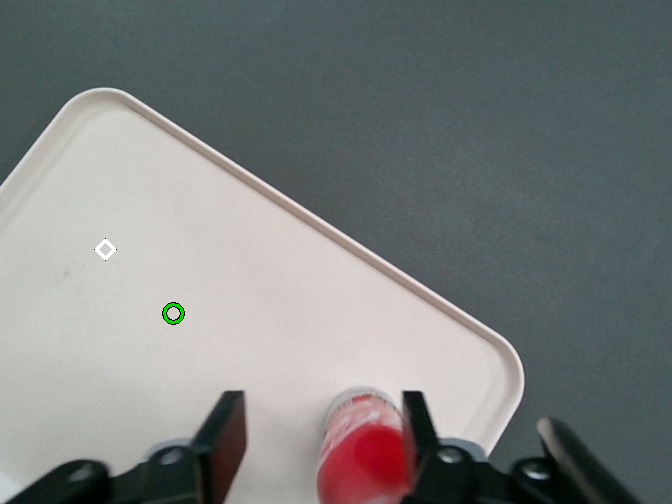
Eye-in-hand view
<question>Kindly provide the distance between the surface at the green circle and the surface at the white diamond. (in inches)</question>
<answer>approx 2.5 inches</answer>
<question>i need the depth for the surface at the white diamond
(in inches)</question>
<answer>12.2 inches.</answer>
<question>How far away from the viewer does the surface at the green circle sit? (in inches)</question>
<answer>12.0 inches or so.</answer>
